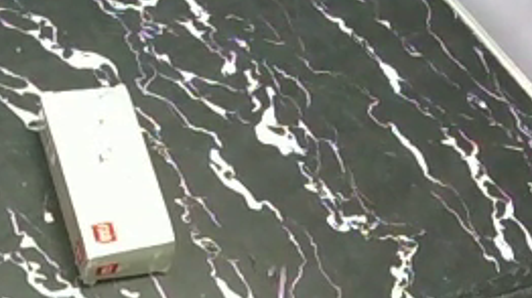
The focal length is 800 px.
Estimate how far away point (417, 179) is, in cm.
60.1
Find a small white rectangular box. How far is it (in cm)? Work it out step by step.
Position in the image: (104, 175)
Edge pixels: (81, 90), (131, 274)
Apparent size = sqrt((131 - 81)^2 + (274 - 90)^2) = 191 px
True size ≈ 11.7 cm
Depth = focal length * true size / apparent size = 800 * 11.7 / 191 = 49.0 cm
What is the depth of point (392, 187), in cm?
58.9
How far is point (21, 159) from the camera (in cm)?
49.0
